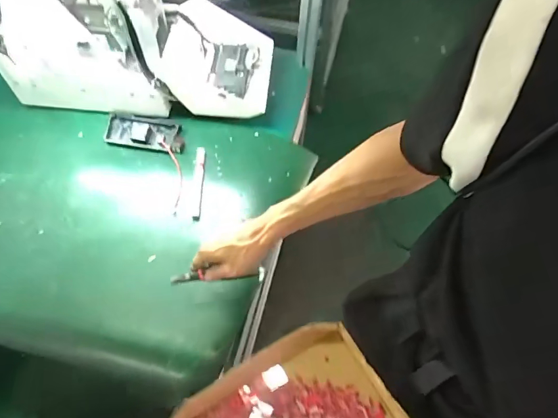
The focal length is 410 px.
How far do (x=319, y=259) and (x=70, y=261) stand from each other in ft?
1.90

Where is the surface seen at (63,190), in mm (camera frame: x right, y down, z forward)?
(-435, -37, 823)

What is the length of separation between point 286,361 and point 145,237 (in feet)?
1.37

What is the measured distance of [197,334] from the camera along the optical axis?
67.9 cm

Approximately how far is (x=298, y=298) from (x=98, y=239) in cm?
53.8

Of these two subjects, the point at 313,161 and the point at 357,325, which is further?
the point at 313,161

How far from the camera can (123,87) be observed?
814mm

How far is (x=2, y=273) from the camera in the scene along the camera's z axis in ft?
2.34

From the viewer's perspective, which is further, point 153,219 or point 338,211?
point 153,219

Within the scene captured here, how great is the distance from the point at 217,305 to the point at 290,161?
0.34m

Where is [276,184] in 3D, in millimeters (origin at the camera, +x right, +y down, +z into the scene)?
(-6, -50, 826)

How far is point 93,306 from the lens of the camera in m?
0.73

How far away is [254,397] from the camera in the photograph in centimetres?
47.5

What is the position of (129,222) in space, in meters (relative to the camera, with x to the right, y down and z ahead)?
(-0.292, 0.027, 0.804)

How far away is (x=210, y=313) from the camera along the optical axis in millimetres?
690

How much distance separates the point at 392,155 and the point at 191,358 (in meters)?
0.45

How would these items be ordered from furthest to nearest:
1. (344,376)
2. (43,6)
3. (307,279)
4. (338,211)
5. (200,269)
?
1. (307,279)
2. (43,6)
3. (200,269)
4. (338,211)
5. (344,376)

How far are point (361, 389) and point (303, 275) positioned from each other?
23.98 inches

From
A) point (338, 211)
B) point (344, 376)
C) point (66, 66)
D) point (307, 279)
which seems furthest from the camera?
point (307, 279)

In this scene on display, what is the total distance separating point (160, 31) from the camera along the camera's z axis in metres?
0.83

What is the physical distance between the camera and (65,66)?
767 mm

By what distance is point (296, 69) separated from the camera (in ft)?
3.21
